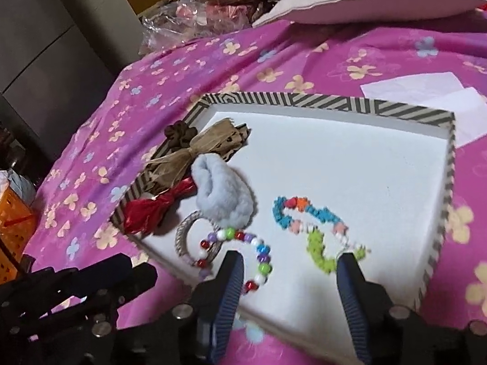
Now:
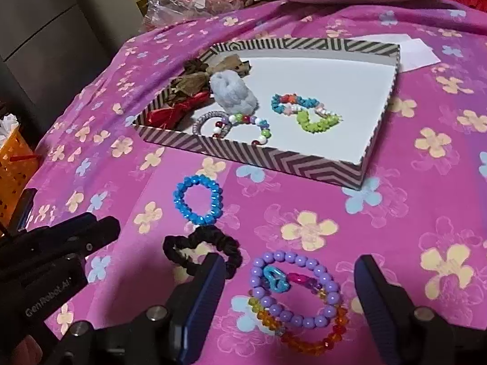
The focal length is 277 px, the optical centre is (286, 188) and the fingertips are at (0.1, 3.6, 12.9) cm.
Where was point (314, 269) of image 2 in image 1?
out of view
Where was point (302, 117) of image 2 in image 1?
[315, 241]
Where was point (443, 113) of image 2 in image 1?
out of view
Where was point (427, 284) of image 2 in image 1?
out of view
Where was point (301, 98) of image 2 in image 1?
[314, 208]
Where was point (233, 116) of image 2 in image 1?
[223, 232]
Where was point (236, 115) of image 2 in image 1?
[226, 230]
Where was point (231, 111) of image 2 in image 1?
[219, 225]
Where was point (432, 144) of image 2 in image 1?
out of view
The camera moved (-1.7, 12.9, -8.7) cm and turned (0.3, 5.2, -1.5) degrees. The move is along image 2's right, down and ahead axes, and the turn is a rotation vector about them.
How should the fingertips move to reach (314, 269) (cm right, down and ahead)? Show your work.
In image 1: out of view, so can't triangulate
Depth by eye: about 20.3 cm
Right of the camera: about 2.1 cm
Down from the camera: about 6.1 cm
Offset = (right, down, depth) - fingertips = (2.1, 6.1, 20.3) - (0.1, 3.6, 12.9) = (2.0, 2.5, 7.4) cm
Is that point where the fingertips would close? no
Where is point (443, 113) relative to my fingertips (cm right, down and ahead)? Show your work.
In image 1: out of view, so can't triangulate
Depth by eye: about 27.7 cm
Right of the camera: about 18.3 cm
Down from the camera: about -8.8 cm
Offset = (right, down, depth) - fingertips = (18.3, -8.8, 27.7) - (0.1, 3.6, 12.9) = (18.2, -12.4, 14.8) cm
Is that point where the fingertips would close? no
